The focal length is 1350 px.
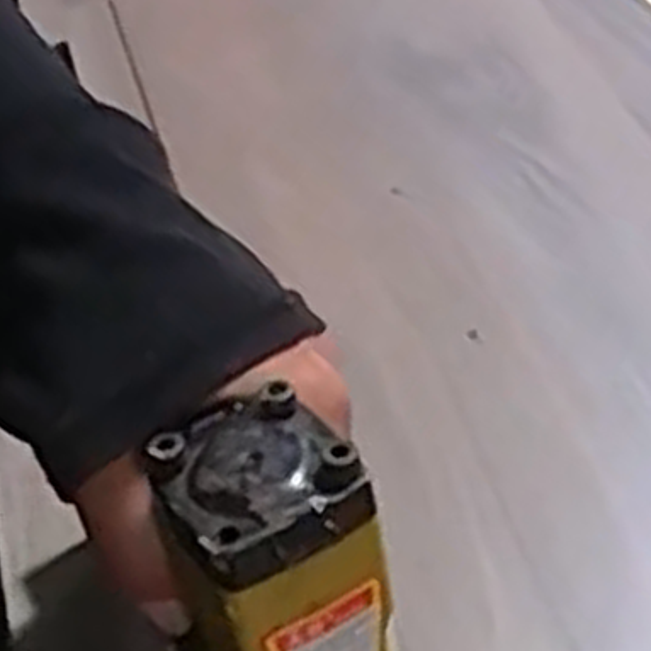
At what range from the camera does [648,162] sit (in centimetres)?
59.9

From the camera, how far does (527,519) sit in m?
0.466

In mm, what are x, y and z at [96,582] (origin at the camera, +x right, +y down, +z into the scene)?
(-79, 89, 478)

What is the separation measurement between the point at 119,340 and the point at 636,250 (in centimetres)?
29.3

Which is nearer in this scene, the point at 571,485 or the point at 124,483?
the point at 124,483

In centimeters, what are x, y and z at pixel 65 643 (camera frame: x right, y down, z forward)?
(-8.7, 10.8, 47.0)

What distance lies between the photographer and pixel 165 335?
320 mm

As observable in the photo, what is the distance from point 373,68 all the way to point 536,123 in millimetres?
90

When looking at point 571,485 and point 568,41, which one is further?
point 568,41

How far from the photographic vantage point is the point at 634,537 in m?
0.452

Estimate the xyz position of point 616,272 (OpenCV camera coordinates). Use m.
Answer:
(0.118, -0.021, 0.544)

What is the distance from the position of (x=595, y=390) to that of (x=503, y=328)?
0.149 feet

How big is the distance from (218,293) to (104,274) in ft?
0.089

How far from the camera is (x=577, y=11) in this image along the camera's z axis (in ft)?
2.272

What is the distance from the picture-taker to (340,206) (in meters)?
0.585

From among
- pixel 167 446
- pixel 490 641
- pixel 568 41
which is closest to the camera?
pixel 167 446

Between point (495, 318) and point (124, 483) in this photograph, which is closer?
point (124, 483)

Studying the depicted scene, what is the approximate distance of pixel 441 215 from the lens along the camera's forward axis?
22.57 inches

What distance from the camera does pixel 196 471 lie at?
0.293 m

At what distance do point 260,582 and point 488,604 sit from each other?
0.175 m

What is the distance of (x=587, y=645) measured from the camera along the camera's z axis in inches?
16.75

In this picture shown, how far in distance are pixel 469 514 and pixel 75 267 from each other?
20.2 cm

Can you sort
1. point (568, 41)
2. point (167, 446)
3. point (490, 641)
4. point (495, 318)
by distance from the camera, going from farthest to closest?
point (568, 41), point (495, 318), point (490, 641), point (167, 446)
